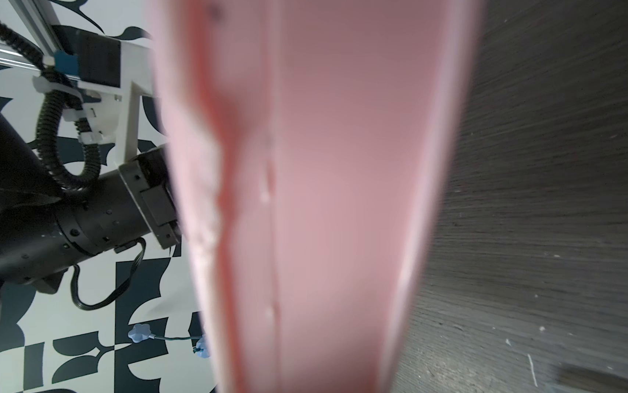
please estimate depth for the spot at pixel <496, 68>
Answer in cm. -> The depth is 17.1 centimeters.
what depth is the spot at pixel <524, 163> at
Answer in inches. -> Somewhere near 6.1 inches.
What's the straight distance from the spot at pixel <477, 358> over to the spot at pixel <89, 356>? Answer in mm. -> ~828 millimeters
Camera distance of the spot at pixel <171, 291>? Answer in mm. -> The spot at pixel <171, 291> sits about 682 millimeters away.
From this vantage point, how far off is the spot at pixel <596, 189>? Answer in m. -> I'd estimate 0.130 meters.
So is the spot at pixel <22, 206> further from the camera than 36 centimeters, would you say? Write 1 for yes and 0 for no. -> 0
